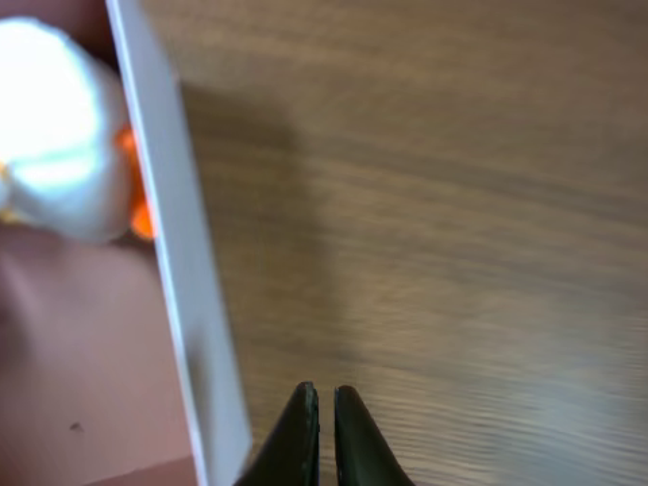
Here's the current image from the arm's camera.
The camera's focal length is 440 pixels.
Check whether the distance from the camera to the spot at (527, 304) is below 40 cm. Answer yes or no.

Yes.

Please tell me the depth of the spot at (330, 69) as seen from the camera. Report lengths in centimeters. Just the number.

24

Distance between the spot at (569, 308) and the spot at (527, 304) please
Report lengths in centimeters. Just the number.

2

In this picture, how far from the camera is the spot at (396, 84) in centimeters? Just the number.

24

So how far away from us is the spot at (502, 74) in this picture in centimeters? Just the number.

25

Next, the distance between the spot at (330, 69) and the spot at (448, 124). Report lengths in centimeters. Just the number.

7

